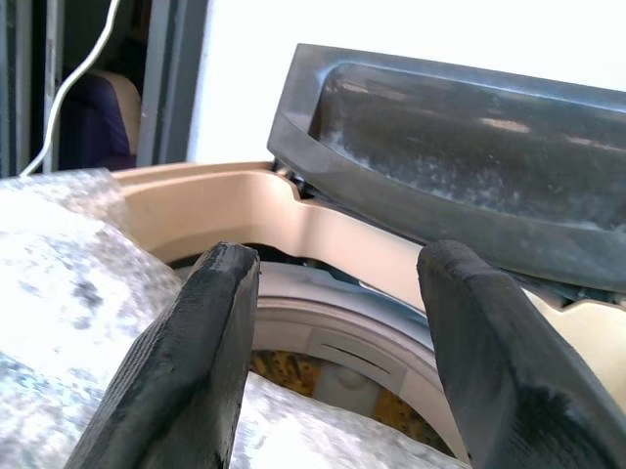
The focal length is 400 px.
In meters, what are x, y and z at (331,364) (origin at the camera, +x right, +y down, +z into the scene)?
(0.020, 0.180, 0.521)

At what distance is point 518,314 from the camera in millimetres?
65

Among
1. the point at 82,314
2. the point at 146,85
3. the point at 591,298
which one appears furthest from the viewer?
the point at 146,85

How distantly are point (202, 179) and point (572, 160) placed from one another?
0.333 metres

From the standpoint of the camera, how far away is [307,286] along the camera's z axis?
0.482 metres

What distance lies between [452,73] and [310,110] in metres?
0.151

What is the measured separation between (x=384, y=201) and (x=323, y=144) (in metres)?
0.094

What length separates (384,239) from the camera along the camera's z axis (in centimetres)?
42.3

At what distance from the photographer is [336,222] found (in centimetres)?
44.6

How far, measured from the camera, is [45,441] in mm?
110

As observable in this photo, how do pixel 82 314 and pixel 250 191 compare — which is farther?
pixel 250 191

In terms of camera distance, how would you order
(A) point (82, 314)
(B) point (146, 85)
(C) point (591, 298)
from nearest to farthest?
(A) point (82, 314), (C) point (591, 298), (B) point (146, 85)

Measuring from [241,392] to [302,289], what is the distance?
1.310 ft

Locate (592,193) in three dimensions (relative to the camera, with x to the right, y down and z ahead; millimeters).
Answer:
(226, -29, 323)

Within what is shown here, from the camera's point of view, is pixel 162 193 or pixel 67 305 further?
pixel 162 193

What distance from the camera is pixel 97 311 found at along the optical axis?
0.456ft

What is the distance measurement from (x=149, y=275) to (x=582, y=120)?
348mm

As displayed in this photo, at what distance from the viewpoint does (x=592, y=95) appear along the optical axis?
1.065ft

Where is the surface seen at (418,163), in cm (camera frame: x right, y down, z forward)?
(10.2, -6.5, 39.3)

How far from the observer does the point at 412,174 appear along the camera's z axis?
39.6cm

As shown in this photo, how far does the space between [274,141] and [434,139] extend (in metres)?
0.182

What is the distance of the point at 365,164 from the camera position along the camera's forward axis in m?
0.417

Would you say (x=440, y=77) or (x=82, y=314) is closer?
(x=82, y=314)
